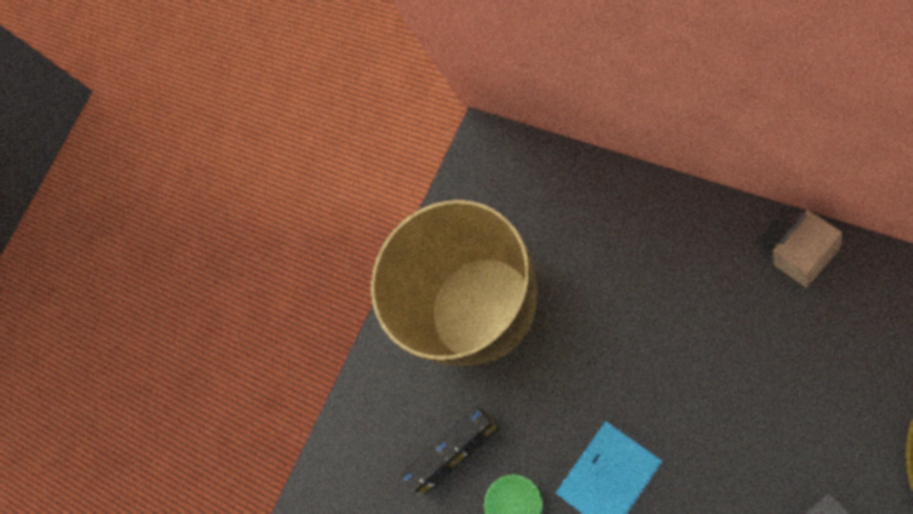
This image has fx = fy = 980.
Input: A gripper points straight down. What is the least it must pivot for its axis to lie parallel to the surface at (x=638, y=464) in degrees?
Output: 90
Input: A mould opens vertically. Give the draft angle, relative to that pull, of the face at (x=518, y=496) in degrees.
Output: 90
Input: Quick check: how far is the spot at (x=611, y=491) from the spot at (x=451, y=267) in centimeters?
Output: 34.4
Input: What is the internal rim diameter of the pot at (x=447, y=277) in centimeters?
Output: 18.3
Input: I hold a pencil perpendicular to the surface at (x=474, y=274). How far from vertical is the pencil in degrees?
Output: 0
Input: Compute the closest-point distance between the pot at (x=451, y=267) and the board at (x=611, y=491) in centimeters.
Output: 13.6
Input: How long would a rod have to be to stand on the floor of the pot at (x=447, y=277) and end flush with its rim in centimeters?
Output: 13.2
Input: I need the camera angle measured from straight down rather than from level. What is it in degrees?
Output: 26
